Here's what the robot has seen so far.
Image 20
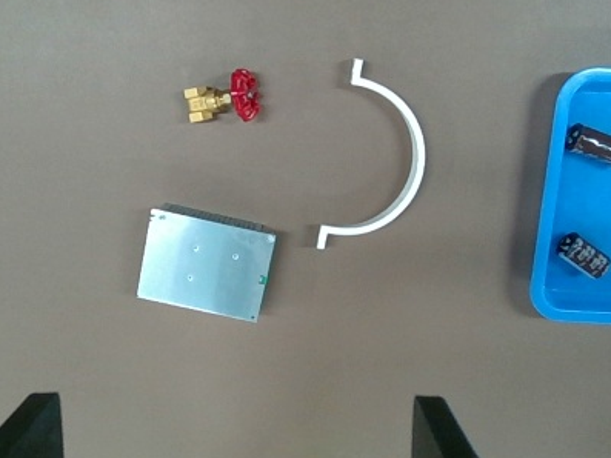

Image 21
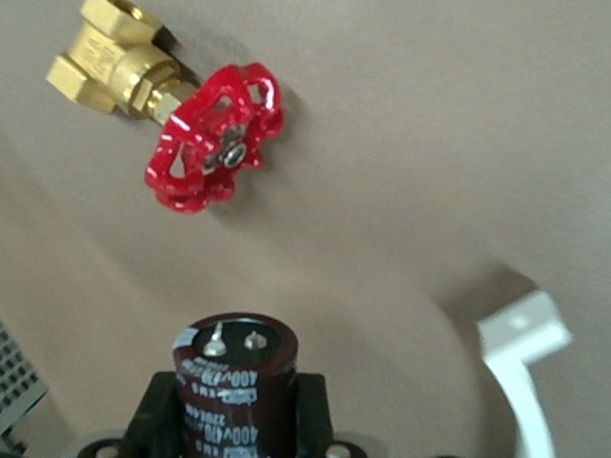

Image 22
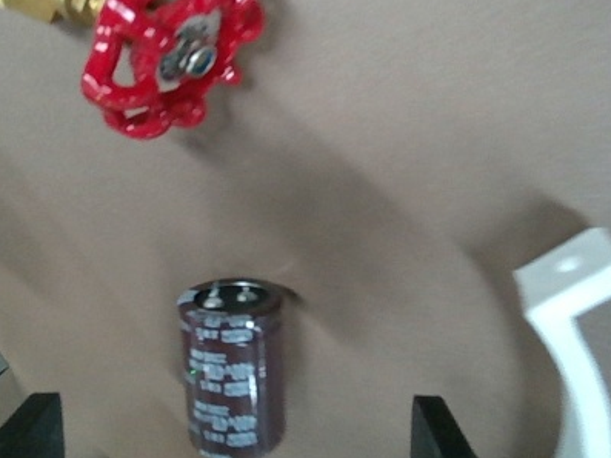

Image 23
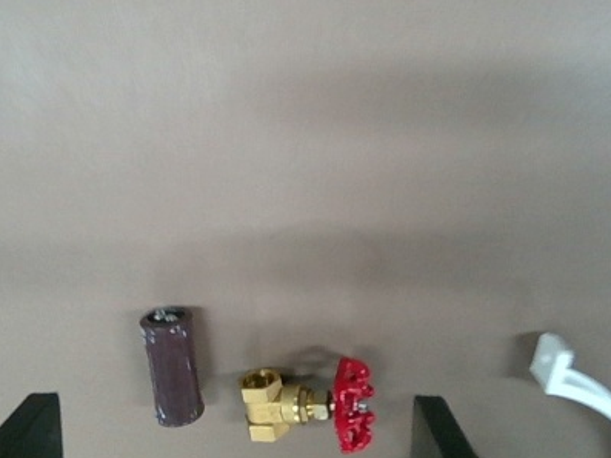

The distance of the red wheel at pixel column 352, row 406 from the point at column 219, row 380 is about 0.085 meters.
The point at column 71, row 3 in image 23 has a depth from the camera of 0.303 meters.
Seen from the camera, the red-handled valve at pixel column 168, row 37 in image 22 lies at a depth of 0.123 meters.
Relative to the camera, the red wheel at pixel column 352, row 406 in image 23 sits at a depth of 0.323 meters.
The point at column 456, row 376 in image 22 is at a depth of 0.186 meters.
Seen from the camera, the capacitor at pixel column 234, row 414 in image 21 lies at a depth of 0.139 meters.
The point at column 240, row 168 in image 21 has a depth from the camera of 0.193 meters.
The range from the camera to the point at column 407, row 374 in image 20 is 0.693 meters.
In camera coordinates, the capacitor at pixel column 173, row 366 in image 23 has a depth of 0.330 meters.
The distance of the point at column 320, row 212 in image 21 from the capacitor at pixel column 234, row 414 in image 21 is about 0.089 meters.
